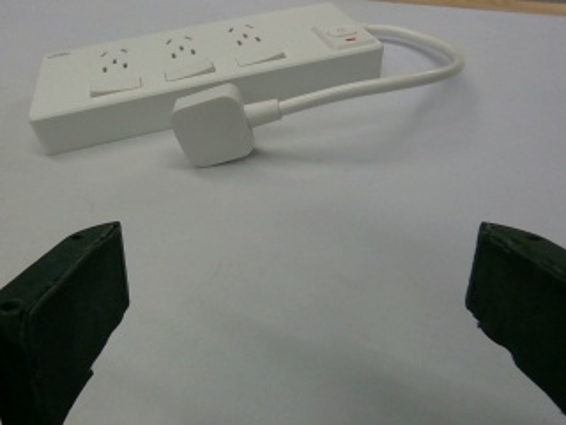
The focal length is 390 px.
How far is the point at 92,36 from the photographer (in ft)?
1.095

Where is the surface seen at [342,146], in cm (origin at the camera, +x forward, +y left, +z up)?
(21.2, -3.2, 3.6)

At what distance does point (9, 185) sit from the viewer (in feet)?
0.652

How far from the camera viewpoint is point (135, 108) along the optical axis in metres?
0.214

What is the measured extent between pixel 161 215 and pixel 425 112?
6.40 inches

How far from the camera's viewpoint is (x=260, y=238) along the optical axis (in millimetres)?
169

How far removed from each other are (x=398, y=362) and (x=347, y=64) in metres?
0.180

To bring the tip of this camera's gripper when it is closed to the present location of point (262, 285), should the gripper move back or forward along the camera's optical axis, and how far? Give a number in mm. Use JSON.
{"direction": "forward", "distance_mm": 40}

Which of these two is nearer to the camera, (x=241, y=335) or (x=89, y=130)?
(x=241, y=335)

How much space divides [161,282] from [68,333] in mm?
88

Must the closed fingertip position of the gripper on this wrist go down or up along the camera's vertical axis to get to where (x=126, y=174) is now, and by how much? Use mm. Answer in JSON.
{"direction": "up", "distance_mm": 27}

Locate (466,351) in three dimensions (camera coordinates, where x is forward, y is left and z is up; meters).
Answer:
(0.133, -0.062, -0.047)

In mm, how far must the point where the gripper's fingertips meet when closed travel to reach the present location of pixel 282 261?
50

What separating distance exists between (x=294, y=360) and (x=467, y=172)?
12.8cm

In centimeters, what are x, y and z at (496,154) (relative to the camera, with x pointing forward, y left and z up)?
(20.3, -10.9, 3.0)

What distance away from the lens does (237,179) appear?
19.6 centimetres

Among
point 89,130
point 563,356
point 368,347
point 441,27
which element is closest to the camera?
point 563,356

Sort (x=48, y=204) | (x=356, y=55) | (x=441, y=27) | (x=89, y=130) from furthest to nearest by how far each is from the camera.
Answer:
(x=441, y=27)
(x=356, y=55)
(x=89, y=130)
(x=48, y=204)

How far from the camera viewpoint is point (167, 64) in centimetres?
23.4

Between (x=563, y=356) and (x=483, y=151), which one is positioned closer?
(x=563, y=356)

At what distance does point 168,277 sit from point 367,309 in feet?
0.260

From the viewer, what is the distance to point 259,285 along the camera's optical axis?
152mm

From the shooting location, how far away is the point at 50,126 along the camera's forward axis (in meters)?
0.205

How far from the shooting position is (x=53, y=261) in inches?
2.79

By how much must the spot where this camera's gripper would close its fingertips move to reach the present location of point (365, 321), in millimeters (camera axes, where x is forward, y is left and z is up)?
(28, -27, -33)
